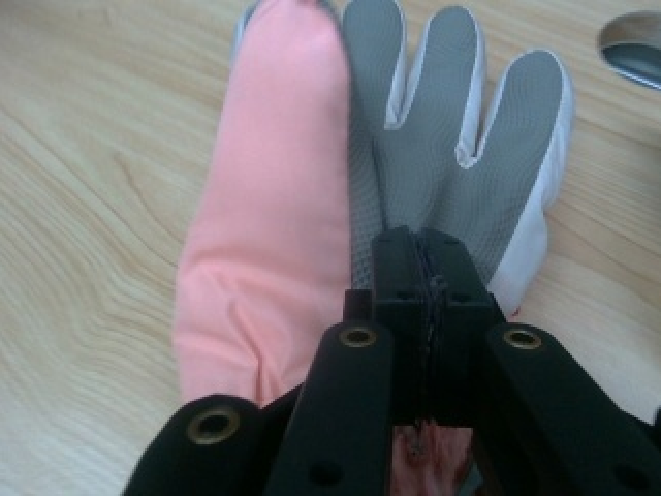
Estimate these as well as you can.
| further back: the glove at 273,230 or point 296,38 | point 296,38 |
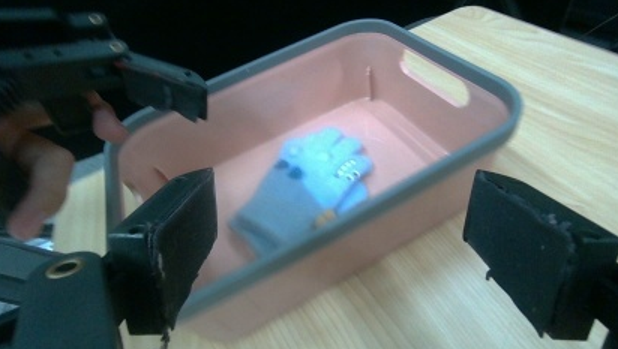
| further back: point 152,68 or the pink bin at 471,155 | the pink bin at 471,155 |
